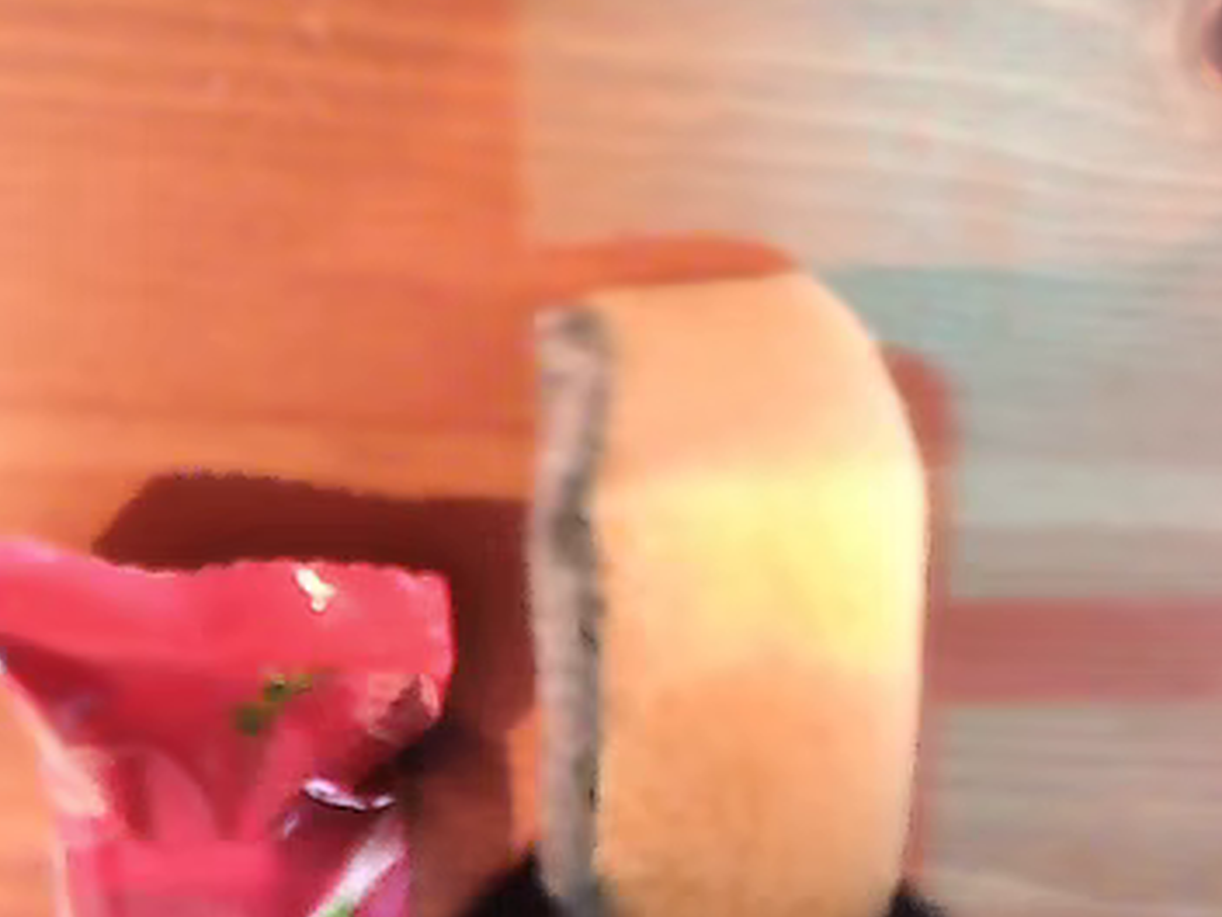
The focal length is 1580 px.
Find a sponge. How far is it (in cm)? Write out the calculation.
Location: (727, 526)
Endpoints: (543, 807), (907, 807)
Span in pixels = 907 - 543 = 364 px
True span ≈ 2.4 cm
Depth = focal length * true span / span in pixels = 1580 * 2.4 / 364 = 10.4 cm
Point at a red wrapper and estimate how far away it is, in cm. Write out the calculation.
Location: (216, 713)
Endpoints: (55, 839), (435, 716)
Span in pixels = sqrt((435 - 55)^2 + (839 - 716)^2) = 399 px
True span ≈ 3.5 cm
Depth = focal length * true span / span in pixels = 1580 * 3.5 / 399 = 13.9 cm
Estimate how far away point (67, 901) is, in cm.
14.6
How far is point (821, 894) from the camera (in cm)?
10.3
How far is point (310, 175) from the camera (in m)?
0.14
